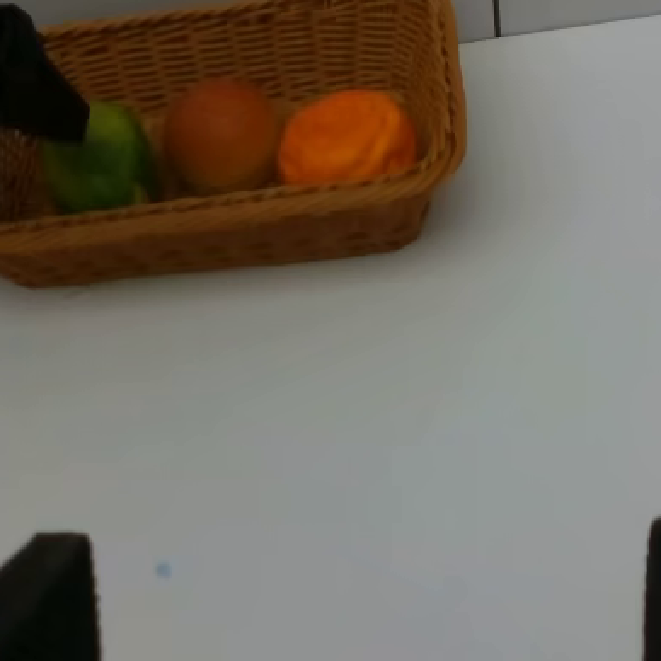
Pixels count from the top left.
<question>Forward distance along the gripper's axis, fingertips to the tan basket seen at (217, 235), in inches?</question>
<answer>15.4</answer>
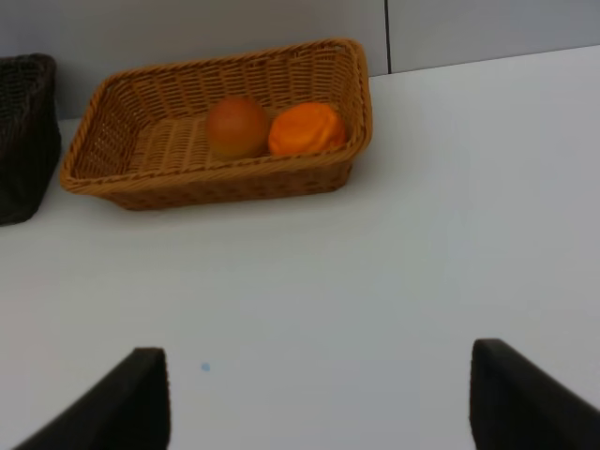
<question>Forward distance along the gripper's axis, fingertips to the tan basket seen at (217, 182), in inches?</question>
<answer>15.3</answer>
